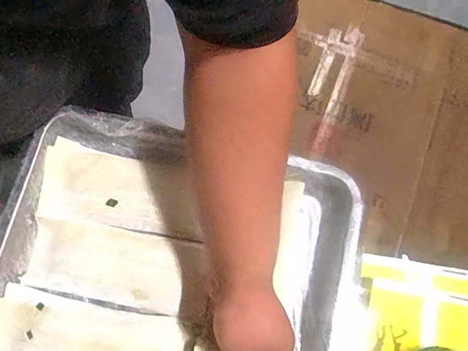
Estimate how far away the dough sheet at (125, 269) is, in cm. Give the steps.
Endpoints: (34, 246), (206, 285)
Real span ≈ 20.2 cm
Span in pixels = √((206 - 34)² + (285 - 246)²) = 176 px
Focal length ≈ 380 px
Distance from the camera = focal length × real span / span in pixels = 380 × 20.2 / 176 = 43.6 cm
